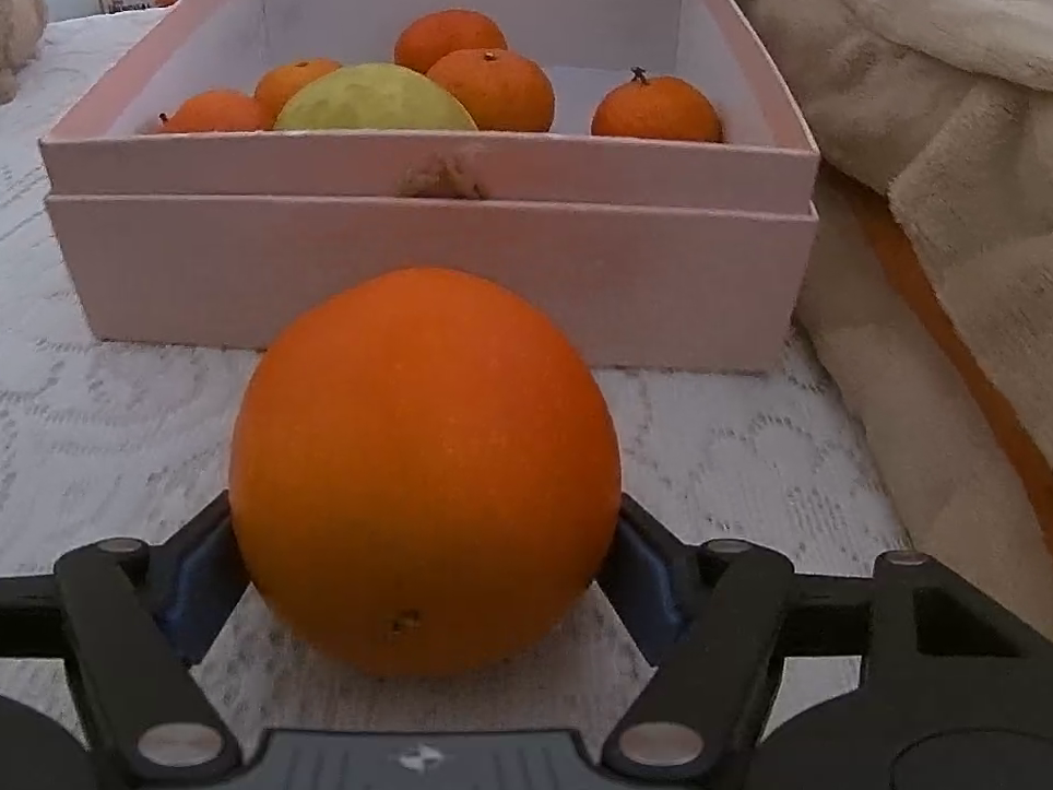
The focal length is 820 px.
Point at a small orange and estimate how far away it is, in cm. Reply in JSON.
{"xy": [663, 106], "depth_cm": 25.4}
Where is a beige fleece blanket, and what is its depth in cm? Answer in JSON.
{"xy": [1027, 27], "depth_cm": 14.0}
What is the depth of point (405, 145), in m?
0.178
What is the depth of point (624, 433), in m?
0.195
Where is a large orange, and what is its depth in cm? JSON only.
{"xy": [426, 485], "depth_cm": 9.9}
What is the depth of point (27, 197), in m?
0.293
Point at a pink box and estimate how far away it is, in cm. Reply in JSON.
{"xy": [670, 254], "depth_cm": 18.4}
